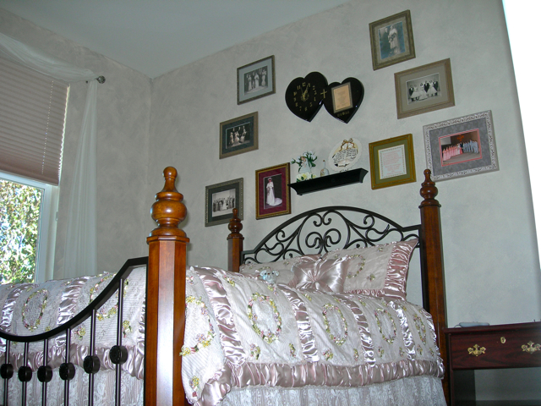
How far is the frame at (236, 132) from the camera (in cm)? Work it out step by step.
Edge pixels: (257, 112), (219, 158)
True span ≈ 47.5 cm
Span in the image = sqrt((257 - 219)^2 + (158 - 112)^2) = 60 px
Focal length ≈ 590 px
Distance = focal length * true span / span in the image = 590 * 47.5 / 60 = 467.1 cm
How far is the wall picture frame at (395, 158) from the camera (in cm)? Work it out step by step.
Edge pixels: (392, 137), (392, 186)
True span ≈ 32.0 cm
Span in the image = 186 - 137 = 49 px
Distance = focal length * true span / span in the image = 590 * 32.0 / 49 = 385.3 cm
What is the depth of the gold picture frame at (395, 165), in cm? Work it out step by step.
Edge pixels: (393, 137), (393, 186)
True span ≈ 32.3 cm
Span in the image = 186 - 137 = 49 px
Distance = focal length * true span / span in the image = 590 * 32.3 / 49 = 388.9 cm
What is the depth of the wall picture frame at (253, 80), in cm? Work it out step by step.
Edge pixels: (273, 55), (237, 104)
True span ≈ 49.5 cm
Span in the image = sqrt((273 - 237)^2 + (104 - 55)^2) = 61 px
Distance = focal length * true span / span in the image = 590 * 49.5 / 61 = 478.8 cm
